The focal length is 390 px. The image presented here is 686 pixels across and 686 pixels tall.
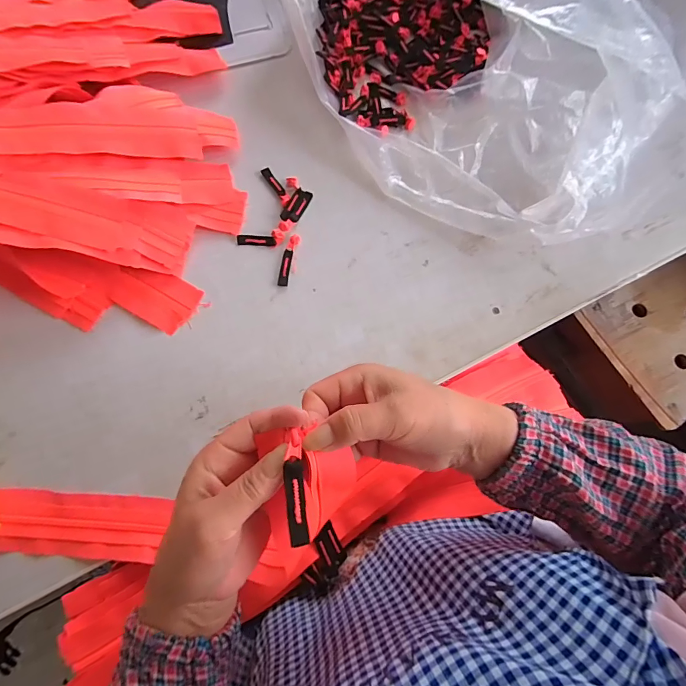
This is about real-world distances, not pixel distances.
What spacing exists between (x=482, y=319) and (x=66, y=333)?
488 mm

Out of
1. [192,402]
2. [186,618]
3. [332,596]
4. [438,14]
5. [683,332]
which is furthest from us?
[683,332]

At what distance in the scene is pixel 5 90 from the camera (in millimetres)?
430

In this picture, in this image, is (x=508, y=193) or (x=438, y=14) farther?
(x=438, y=14)

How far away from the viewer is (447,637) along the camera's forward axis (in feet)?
0.799

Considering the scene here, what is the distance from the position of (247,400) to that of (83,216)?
266mm

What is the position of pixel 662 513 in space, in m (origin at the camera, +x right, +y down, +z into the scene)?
(0.224, 0.120, 0.273)

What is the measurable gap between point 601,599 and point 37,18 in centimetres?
77.5

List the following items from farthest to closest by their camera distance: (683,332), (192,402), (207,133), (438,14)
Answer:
(683,332)
(438,14)
(207,133)
(192,402)

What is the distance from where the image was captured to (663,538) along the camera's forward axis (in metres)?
0.269

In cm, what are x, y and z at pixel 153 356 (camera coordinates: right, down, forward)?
(-21.8, 1.6, 44.7)

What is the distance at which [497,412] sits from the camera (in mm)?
272

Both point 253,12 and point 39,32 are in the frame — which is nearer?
point 39,32

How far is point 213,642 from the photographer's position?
0.246m

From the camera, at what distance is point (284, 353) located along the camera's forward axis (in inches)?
17.88

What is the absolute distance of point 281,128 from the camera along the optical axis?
0.534 metres

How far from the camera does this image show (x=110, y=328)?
45.5cm

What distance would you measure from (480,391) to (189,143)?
45.7 centimetres

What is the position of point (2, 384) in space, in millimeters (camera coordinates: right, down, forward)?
(-381, 47, 433)

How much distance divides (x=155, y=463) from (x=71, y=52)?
19.49 inches

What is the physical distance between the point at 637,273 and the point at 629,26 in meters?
0.265

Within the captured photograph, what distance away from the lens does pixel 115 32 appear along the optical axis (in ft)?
1.629

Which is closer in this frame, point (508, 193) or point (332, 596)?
point (332, 596)
